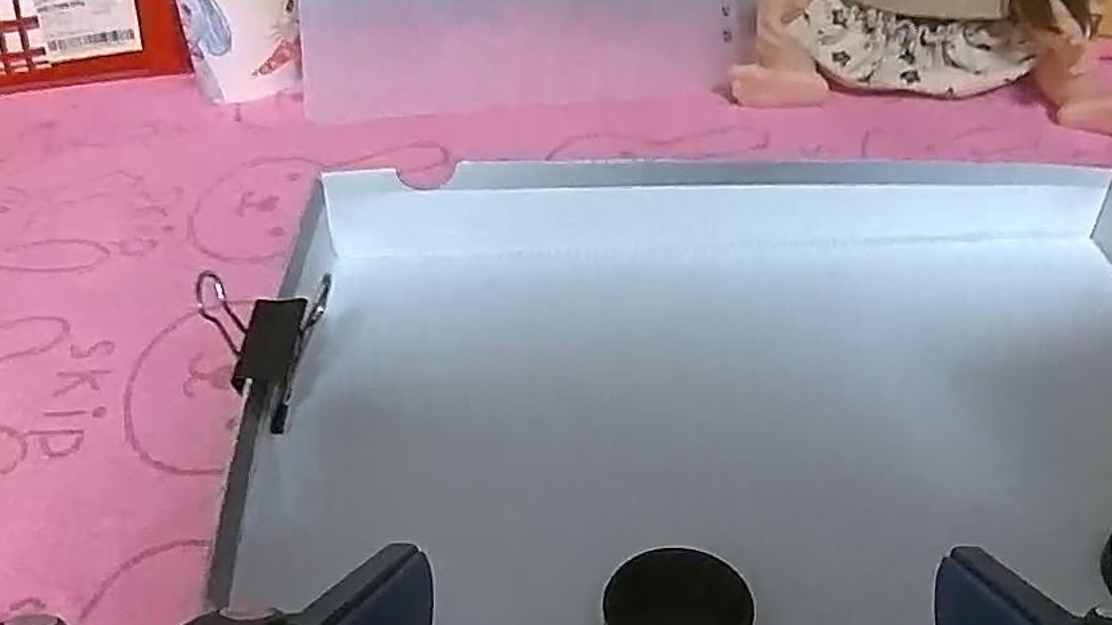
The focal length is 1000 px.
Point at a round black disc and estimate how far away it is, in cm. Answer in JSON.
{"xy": [677, 613], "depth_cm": 21.7}
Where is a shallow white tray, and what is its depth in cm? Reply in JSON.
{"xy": [846, 374], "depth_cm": 30.1}
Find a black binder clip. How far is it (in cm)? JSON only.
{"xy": [270, 338], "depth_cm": 24.4}
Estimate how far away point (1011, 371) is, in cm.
30.8
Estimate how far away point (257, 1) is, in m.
0.412
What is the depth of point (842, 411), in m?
0.288
